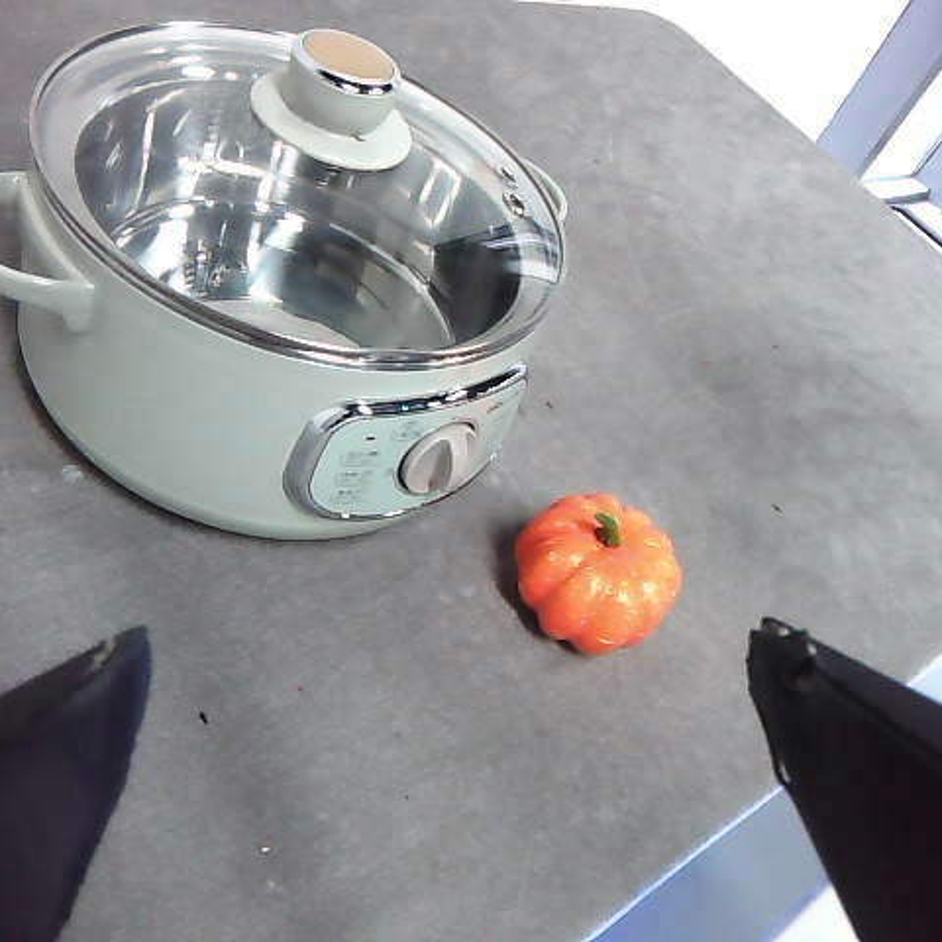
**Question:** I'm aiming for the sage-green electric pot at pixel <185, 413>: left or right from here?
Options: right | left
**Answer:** left

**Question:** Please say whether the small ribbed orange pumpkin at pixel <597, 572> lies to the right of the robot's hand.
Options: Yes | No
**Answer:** Yes

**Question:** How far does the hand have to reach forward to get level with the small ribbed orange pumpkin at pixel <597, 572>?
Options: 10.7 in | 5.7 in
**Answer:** 10.7 in

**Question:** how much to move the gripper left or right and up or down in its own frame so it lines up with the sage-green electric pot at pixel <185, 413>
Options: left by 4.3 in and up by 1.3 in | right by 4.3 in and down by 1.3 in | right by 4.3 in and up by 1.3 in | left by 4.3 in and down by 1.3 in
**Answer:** left by 4.3 in and down by 1.3 in

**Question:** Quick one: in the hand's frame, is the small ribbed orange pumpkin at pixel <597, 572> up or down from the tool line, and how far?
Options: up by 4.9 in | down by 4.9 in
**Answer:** down by 4.9 in

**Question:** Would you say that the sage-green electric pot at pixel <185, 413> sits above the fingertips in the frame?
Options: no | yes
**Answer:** yes

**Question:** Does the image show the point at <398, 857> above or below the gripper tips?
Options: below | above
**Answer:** below

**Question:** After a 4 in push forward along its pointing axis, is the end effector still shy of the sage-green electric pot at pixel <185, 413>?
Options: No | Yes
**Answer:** Yes

